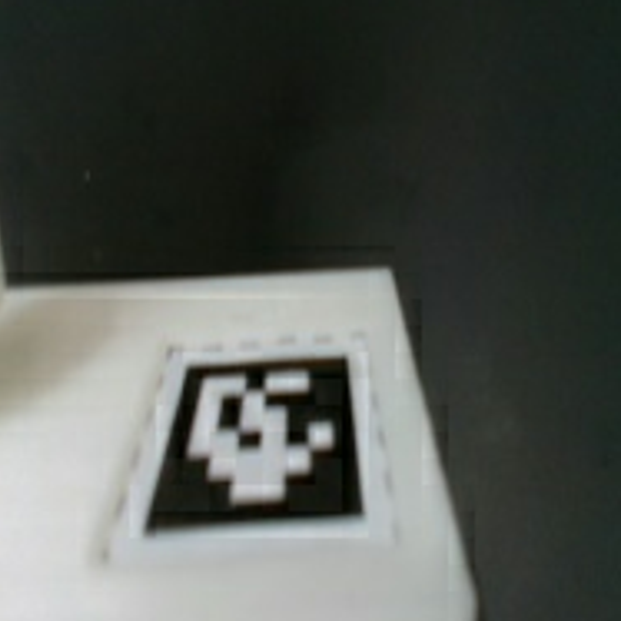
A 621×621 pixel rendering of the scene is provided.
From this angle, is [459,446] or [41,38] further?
[459,446]

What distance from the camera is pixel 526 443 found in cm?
14.1

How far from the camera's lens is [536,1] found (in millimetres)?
117

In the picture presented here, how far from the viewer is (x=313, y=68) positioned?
11.9cm

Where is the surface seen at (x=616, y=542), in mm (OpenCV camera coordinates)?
(88, 38, 149)

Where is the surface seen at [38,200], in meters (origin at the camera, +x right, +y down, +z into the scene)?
(-0.063, -0.014, 0.124)

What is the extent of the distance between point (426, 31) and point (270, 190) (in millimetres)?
41

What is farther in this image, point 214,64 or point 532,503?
point 532,503

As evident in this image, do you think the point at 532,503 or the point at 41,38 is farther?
the point at 532,503

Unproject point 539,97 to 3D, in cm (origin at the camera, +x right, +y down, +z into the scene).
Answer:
(5.3, -2.8, 12.2)

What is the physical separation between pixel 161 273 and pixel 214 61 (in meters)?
0.032

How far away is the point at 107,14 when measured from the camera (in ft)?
0.380

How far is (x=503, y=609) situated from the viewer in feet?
0.504

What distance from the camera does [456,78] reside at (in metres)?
0.120

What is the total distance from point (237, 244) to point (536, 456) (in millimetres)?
87

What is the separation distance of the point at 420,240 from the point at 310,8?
41 mm

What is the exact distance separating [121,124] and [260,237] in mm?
35

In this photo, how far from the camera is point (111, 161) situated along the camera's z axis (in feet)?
0.402

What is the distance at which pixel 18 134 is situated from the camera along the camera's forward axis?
0.121 metres

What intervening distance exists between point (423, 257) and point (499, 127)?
0.96 inches

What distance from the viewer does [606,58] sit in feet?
0.393
